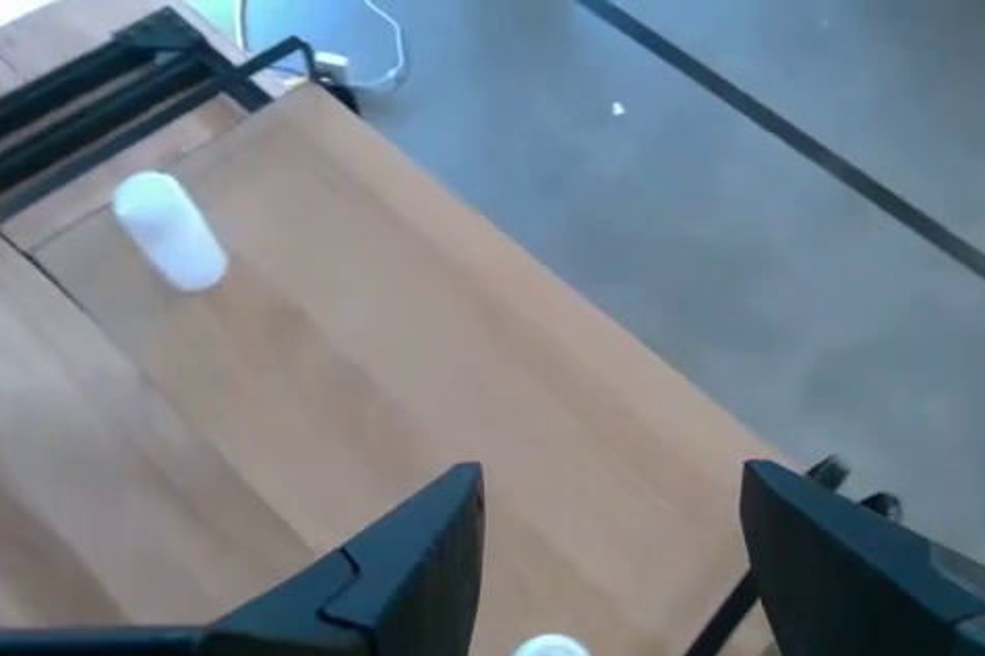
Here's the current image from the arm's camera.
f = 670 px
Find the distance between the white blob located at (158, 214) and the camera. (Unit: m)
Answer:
~0.318 m.
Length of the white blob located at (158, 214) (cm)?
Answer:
~6.7 cm.
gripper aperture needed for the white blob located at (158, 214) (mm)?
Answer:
~34 mm.
